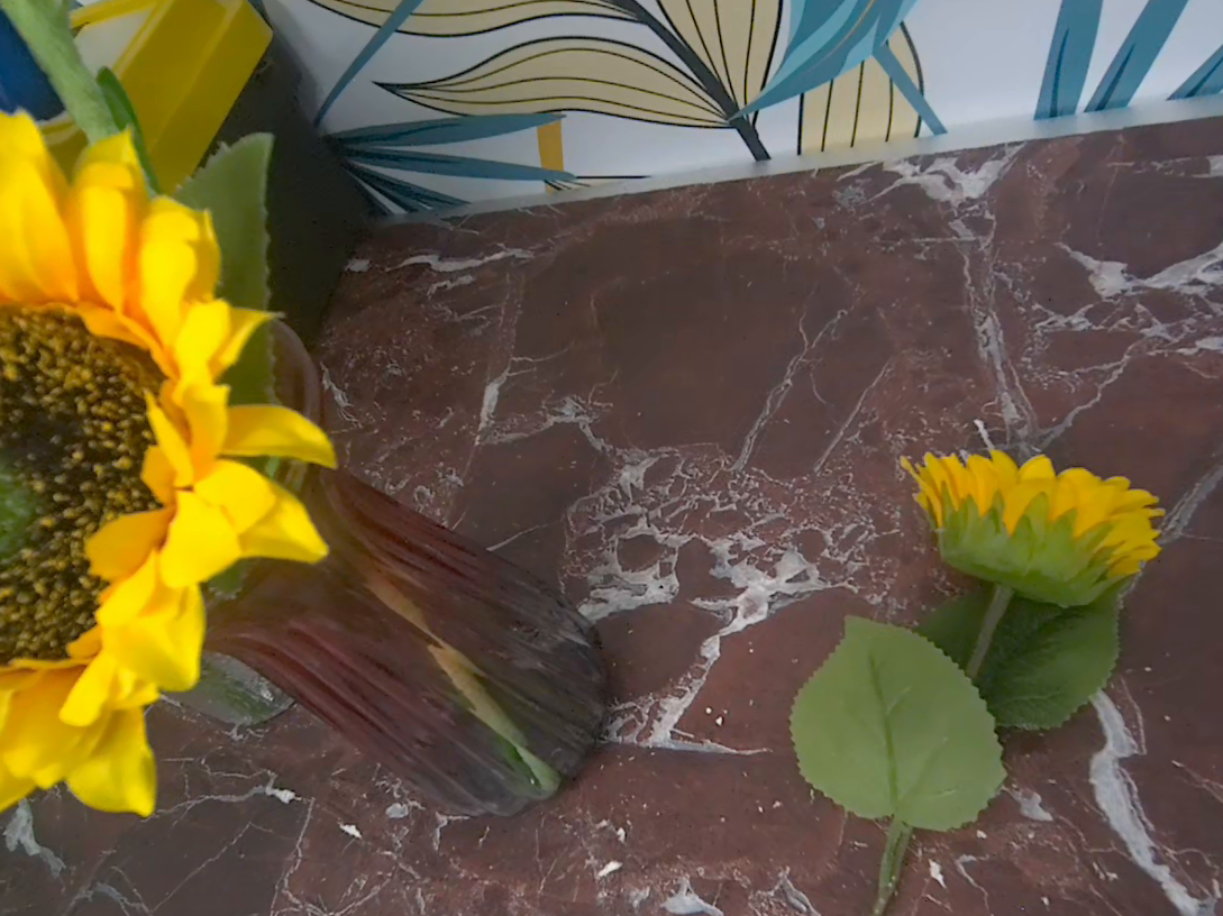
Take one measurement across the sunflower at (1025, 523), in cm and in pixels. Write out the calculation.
Actual size ≈ 4.8 cm
Endpoints: (1009, 588), (1044, 456)
Size in the image = √((1044 − 1009)² + (588 − 456)²) = 137 px
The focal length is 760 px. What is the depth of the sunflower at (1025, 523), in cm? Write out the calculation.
Distance from the camera = focal length × actual size ÷ size in the image = 760 × 4.8 ÷ 137 = 26.6 cm
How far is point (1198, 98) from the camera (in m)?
0.409
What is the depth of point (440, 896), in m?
0.355
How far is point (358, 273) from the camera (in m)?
0.593
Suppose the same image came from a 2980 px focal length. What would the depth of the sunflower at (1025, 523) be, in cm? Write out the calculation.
Distance from the camera = focal length × actual size ÷ size in the image = 2980 × 4.8 ÷ 137 = 104.4 cm
